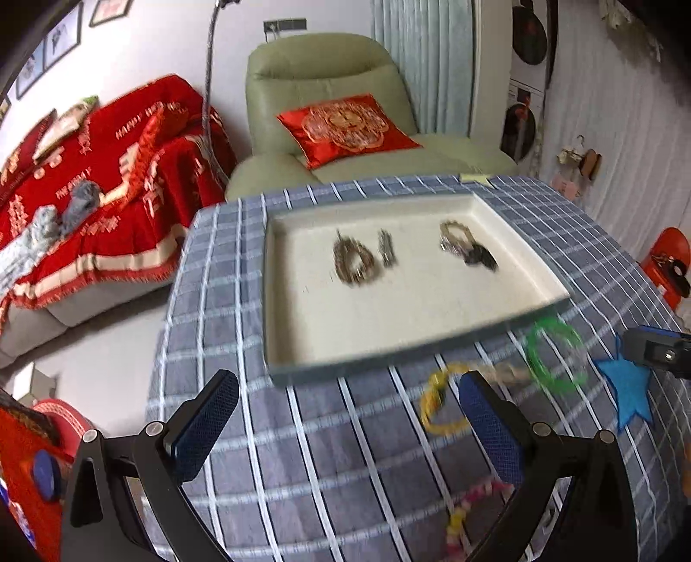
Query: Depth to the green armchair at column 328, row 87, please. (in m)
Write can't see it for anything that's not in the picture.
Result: about 0.91 meters
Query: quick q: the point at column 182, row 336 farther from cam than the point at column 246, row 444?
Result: yes
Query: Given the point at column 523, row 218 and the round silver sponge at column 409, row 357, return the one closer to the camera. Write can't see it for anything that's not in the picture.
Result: can't see it
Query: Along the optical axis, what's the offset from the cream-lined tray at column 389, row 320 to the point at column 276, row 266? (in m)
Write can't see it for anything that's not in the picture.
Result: about 0.05 meters
